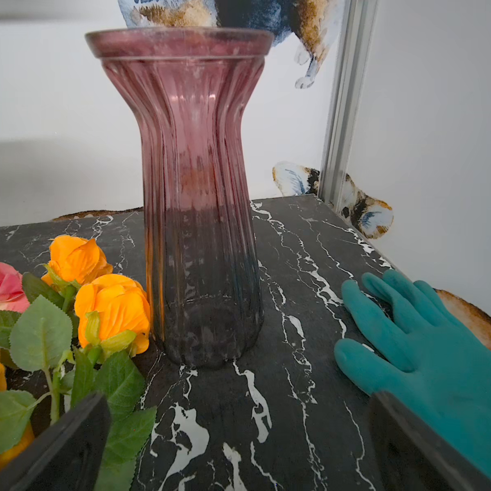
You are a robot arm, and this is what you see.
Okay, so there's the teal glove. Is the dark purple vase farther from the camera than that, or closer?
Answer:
Closer.
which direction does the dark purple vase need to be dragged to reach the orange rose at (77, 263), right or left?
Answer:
Left.
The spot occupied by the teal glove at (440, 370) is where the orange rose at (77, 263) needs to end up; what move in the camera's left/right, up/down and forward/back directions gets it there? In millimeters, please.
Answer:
Right 316 mm, down 73 mm, back 70 mm.
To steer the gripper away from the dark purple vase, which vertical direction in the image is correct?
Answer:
Down.
